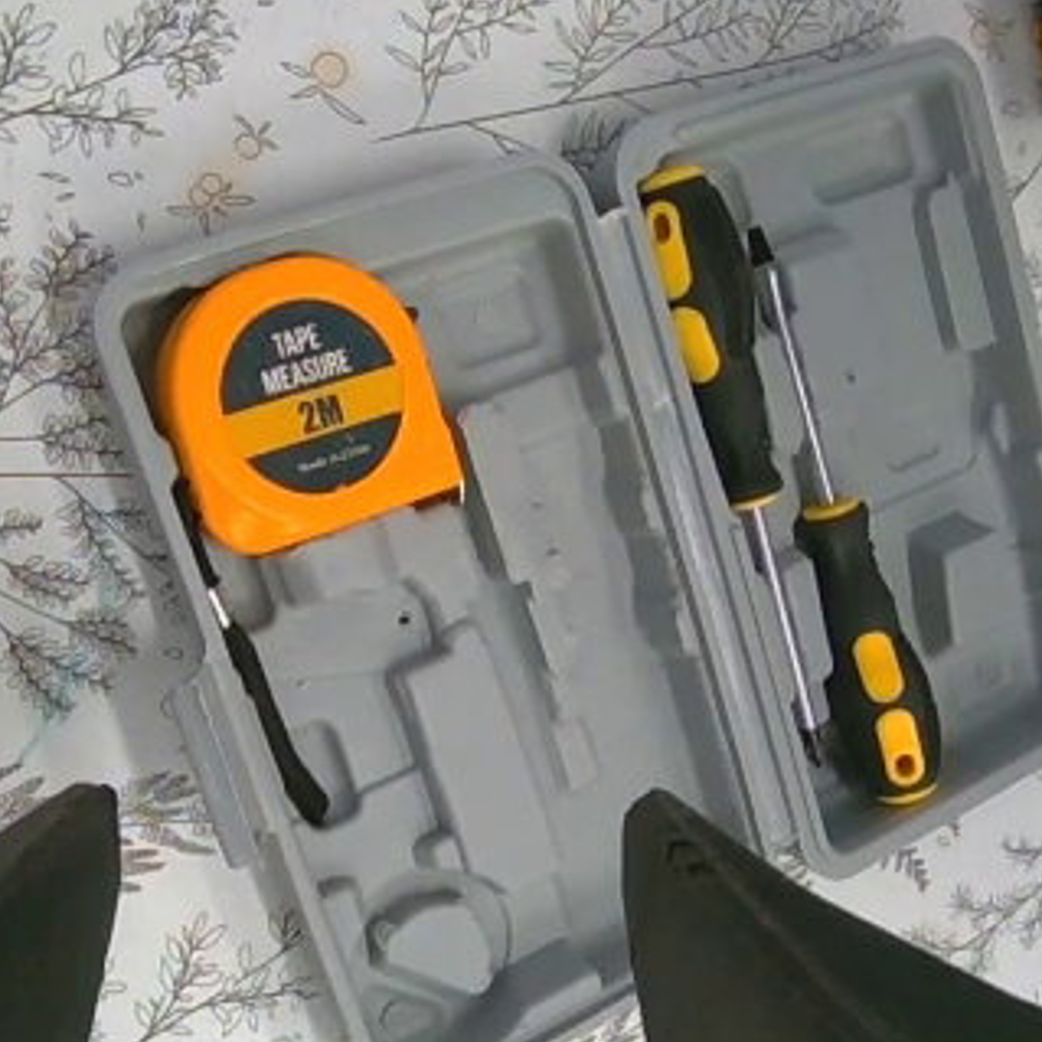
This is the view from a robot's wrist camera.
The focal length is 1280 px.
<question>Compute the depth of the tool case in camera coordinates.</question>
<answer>Roughly 0.306 meters</answer>
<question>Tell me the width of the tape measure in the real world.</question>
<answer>Roughly 0.058 meters</answer>
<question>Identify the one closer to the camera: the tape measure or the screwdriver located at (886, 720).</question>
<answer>The tape measure</answer>
